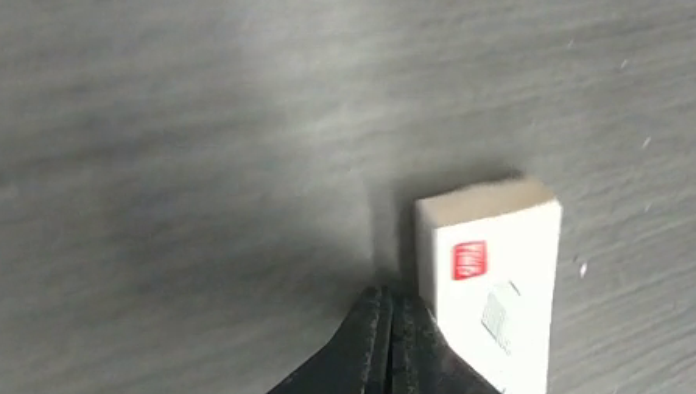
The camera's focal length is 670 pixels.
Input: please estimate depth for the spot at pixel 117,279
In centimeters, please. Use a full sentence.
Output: The spot at pixel 117,279 is at a depth of 12.6 centimeters.
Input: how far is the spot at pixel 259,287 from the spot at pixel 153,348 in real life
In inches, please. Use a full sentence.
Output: The direct distance between the spot at pixel 153,348 and the spot at pixel 259,287 works out to 0.9 inches.
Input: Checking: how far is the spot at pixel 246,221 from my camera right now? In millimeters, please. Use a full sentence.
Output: The estimated depth of the spot at pixel 246,221 from the camera is 133 millimeters.
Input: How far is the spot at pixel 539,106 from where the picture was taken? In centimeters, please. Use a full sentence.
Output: The camera is separated from the spot at pixel 539,106 by 15.2 centimeters.
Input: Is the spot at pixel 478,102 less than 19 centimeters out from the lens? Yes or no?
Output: yes
